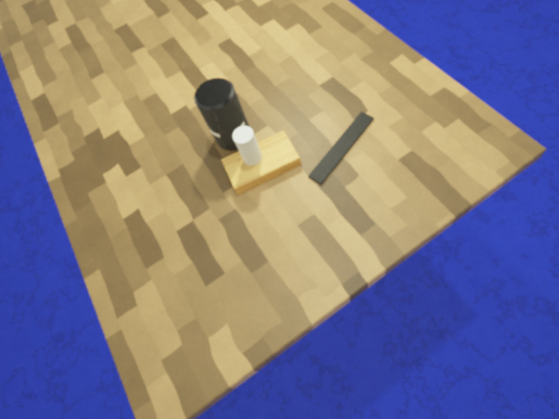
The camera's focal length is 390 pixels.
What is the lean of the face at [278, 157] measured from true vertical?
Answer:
about 90°
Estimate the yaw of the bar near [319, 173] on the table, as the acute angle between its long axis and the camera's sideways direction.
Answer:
about 51°
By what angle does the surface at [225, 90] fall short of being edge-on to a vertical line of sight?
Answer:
about 88°
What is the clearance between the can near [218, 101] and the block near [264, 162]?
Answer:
about 1.7 centimeters
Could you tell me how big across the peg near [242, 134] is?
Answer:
about 3.3 centimeters
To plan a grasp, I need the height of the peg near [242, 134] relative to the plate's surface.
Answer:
about 6.7 centimeters
